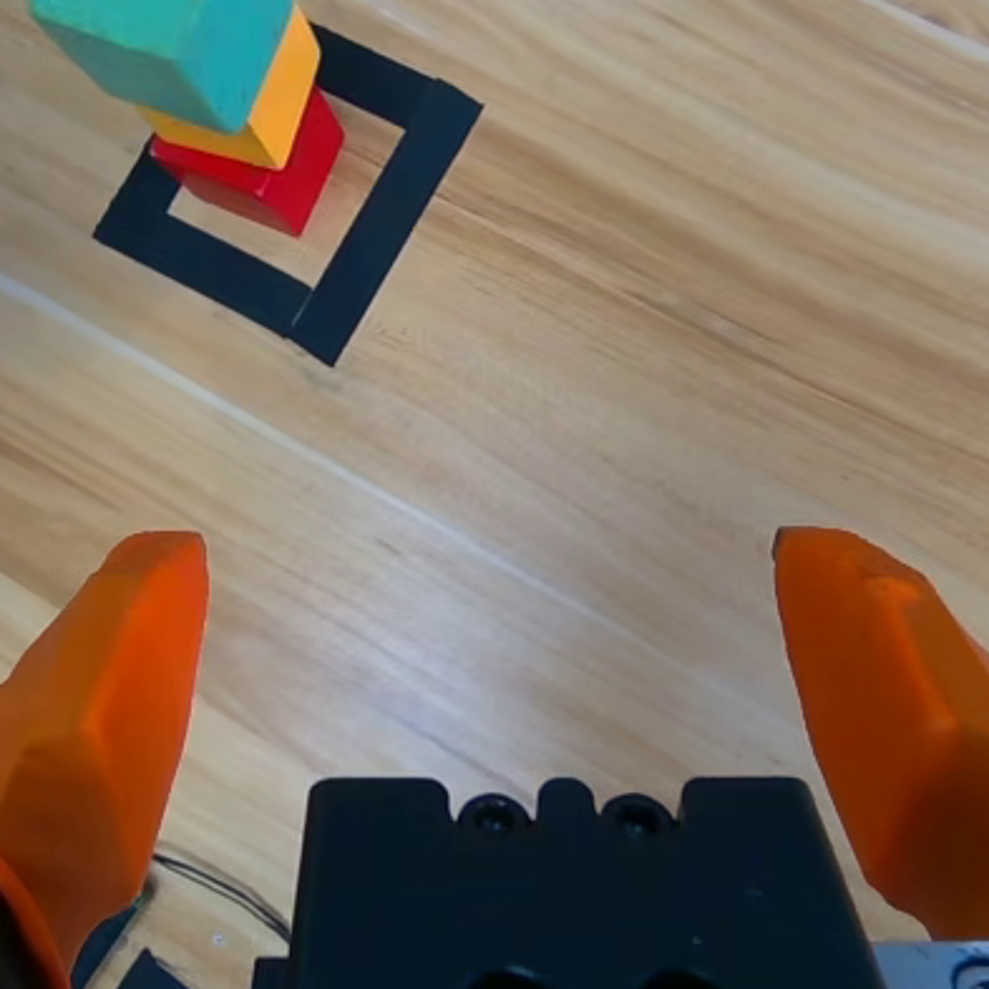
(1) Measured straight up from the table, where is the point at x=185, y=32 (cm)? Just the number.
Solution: 12
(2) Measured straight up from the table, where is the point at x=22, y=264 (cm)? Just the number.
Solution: 0
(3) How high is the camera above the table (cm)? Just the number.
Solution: 32
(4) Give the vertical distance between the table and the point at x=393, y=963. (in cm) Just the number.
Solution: 25
